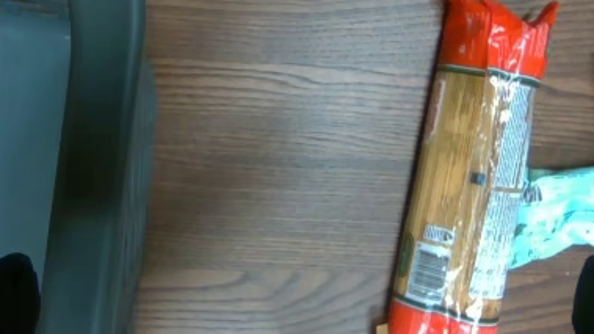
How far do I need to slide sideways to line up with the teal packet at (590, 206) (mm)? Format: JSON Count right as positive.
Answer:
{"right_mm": 224}
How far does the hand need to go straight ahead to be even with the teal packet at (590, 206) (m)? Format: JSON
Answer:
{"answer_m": 0.244}
